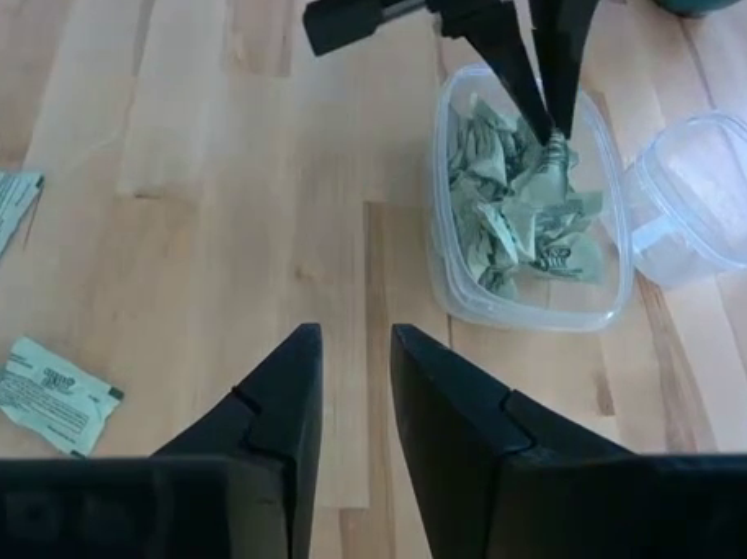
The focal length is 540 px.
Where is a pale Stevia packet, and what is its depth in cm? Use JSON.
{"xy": [56, 401], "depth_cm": 22.0}
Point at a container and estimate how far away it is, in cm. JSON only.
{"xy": [718, 196], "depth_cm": 34.8}
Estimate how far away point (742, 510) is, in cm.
3.6
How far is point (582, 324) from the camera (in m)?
0.241
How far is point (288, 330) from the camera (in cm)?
25.8
